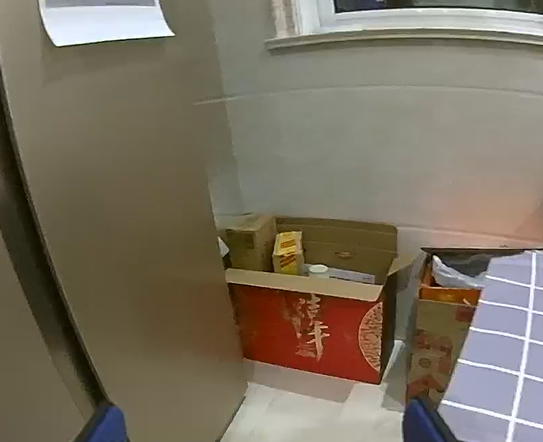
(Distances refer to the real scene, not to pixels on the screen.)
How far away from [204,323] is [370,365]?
49.7 cm

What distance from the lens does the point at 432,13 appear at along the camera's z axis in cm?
102.1

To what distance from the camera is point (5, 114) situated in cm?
46.2

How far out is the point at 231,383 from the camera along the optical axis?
103.7cm

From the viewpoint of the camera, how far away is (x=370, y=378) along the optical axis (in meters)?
1.116

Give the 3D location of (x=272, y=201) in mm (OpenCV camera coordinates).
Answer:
(4, -61, 1310)

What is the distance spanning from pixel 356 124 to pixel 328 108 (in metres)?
0.089

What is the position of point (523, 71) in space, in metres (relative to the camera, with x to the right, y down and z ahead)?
(0.614, -0.395, 0.862)

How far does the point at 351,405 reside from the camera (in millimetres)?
1050

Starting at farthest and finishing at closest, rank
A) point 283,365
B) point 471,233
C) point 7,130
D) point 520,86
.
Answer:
point 283,365 > point 471,233 > point 520,86 > point 7,130

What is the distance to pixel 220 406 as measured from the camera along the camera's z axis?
3.210ft

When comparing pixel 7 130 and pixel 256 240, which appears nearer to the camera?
pixel 7 130

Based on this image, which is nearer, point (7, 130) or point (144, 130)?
point (7, 130)

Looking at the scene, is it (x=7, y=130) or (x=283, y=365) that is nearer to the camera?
(x=7, y=130)

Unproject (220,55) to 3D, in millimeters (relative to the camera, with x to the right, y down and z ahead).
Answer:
(-148, -504, 1199)

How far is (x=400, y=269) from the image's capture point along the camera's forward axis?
108.7 centimetres

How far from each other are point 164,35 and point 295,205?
27.39 inches

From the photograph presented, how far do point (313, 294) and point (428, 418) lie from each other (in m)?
0.956

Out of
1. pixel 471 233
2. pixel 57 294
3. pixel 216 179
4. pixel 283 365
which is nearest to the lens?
pixel 57 294

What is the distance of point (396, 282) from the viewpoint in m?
1.143

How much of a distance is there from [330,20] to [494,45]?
48.7cm

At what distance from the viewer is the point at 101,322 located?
2.059ft

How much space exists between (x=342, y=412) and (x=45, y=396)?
0.783 metres
